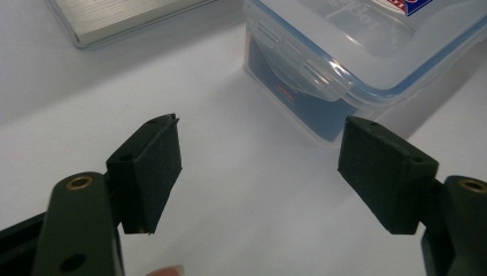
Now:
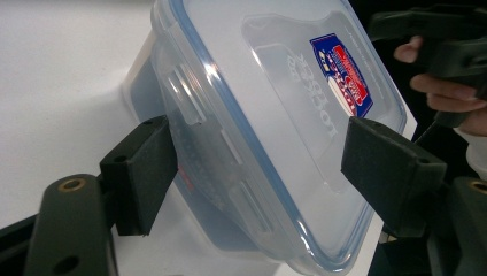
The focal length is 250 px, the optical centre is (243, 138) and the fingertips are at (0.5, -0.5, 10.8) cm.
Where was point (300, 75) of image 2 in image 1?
[338, 1]
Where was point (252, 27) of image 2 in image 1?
out of view
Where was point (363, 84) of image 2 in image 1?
out of view
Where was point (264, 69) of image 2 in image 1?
[302, 3]
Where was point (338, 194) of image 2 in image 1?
[388, 58]
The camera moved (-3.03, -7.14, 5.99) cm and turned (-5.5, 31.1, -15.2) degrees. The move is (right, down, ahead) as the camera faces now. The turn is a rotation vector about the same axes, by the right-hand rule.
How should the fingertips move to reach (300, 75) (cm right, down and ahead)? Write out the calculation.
Same point in image 1: (338, 1)
Lens distortion: small
With the camera's turn undone = (338, 1) rotated by (5.5, -31.1, 15.2) degrees = (235, -7)
Parallax in y = -7 - 75 = -82 px
Pixels from centre = -7 - 138 = -145 px
Depth = (focal length * move down - pixels from centre * move ahead) / parallax = (250 * (-7.14) - (-145) * 5.99) / (-82) = (-1785 - (-868.55)) / (-82) = -916.45 / (-82) = 11.2 cm
Right of the camera = (x - centre x) * depth / focal length = (300 - 243) * 11.2 / 250 = 2.6 cm
Down from the camera = (y - centre y) * depth / focal length = (75 - 138) * 11.2 / 250 = -2.8 cm
From the fingertips = (right, down, depth) - fingertips = (2.6, -2.8, 11.2) - (0.5, -0.5, 10.8) = (2.1, -2.3, 0.4) cm
Is that point where the fingertips would close? no
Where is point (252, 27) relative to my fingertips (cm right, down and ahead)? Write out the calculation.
Same point in image 1: out of view, so can't triangulate
Depth by eye: about 10.1 cm
Right of the camera = (x - centre x) * depth / focal length = (252 - 243) * 10.1 / 250 = 0.4 cm
Down from the camera = (y - centre y) * depth / focal length = (27 - 138) * 10.1 / 250 = -4.5 cm
From the fingertips = (right, down, depth) - fingertips = (0.4, -4.5, 10.1) - (0.5, -0.5, 10.8) = (-0.1, -4.0, -0.7) cm
Is that point where the fingertips would close? no
